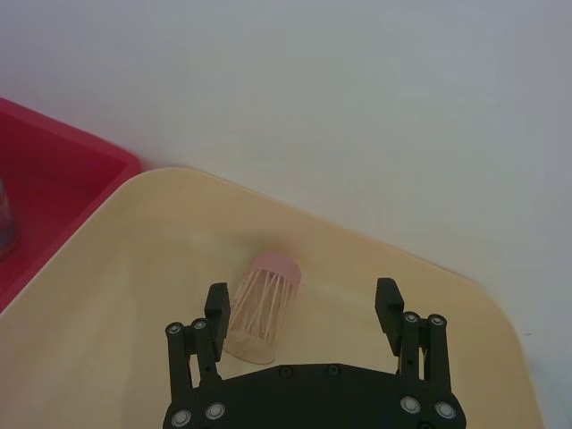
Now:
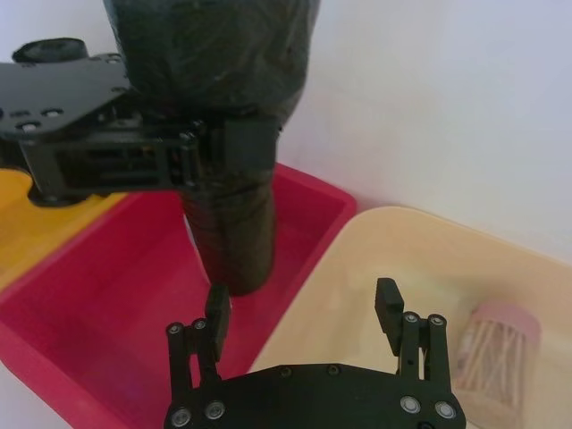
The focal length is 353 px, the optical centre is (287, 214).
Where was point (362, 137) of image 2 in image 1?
[139, 93]
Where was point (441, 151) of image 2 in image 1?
[212, 113]
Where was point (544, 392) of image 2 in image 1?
[301, 324]
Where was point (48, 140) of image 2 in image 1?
out of view
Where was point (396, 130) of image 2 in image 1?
[170, 89]
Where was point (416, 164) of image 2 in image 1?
[193, 125]
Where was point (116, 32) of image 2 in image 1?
moved
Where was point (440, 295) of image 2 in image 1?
[225, 251]
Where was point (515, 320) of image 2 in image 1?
[281, 268]
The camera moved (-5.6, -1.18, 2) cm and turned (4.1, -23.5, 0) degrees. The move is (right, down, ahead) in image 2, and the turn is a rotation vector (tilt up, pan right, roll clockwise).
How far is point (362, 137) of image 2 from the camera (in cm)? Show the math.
In image 1: (139, 93)
Lens distortion: small
Without the rotation = (139, 93) rotated by (-4.1, 23.5, 0) degrees = (293, 129)
Parallax in x = 293 - 362 = -69 px
Pixels from centre = 293 - 287 = 6 px
Depth = (focal length * move right - pixels from centre * move ahead) / parallax = (353 * (-5.6) - 6 * 2) / (-69) = (-1976.8 - 12) / (-69) = -1988.8 / (-69) = 28.8 cm
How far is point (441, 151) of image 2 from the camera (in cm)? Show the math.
In image 1: (212, 113)
Lens distortion: small
Without the rotation = (212, 113) rotated by (-4.1, 23.5, 0) degrees = (359, 140)
Parallax in x = 359 - 441 = -82 px
Pixels from centre = 359 - 287 = 72 px
Depth = (focal length * move right - pixels from centre * move ahead) / parallax = (353 * (-5.6) - 72 * 2) / (-82) = (-1976.8 - 144) / (-82) = -2120.8 / (-82) = 25.9 cm
